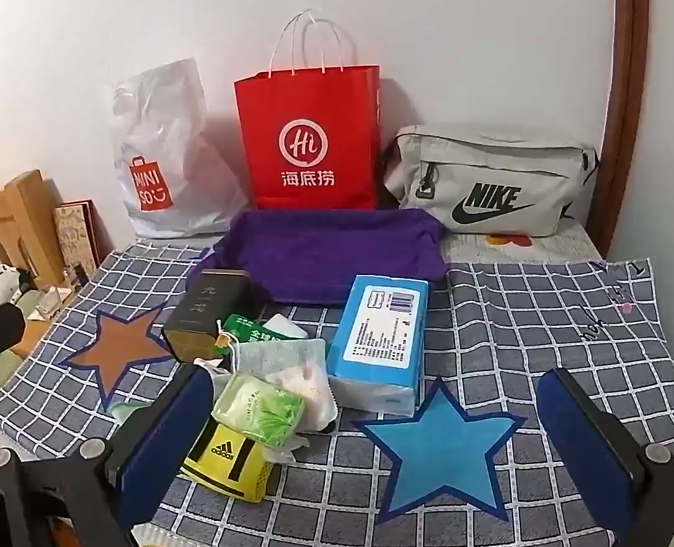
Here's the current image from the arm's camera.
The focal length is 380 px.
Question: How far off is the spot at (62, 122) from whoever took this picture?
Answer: 0.766m

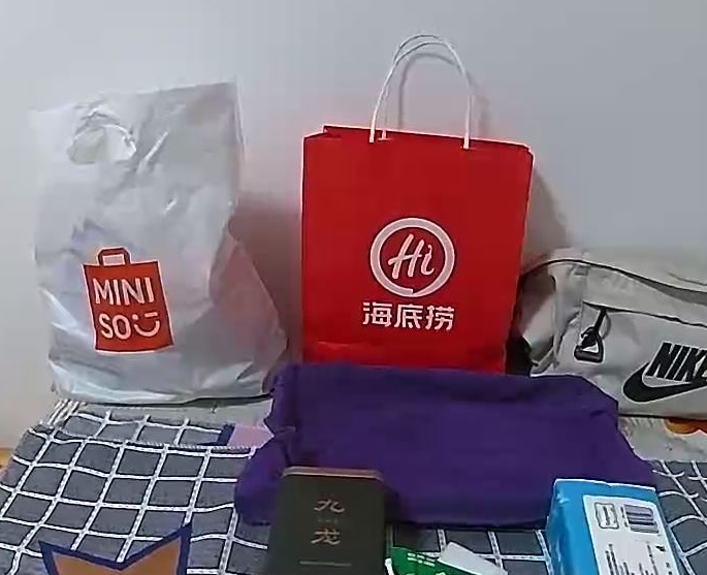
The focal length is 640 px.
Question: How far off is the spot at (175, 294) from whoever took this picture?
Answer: 0.578m

